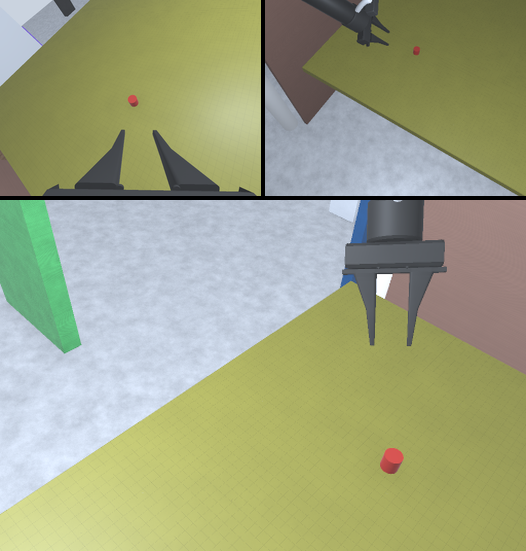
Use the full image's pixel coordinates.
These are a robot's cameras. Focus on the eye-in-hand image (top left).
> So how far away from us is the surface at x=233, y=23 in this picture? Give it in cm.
35.0
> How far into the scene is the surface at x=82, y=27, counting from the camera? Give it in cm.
59.1
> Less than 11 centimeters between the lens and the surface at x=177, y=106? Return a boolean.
False
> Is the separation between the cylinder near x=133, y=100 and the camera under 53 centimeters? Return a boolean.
True
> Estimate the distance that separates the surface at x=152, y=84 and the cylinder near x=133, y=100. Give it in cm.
7.8
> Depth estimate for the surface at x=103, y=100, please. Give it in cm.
34.1
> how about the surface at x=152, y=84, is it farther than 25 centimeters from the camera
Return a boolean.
True
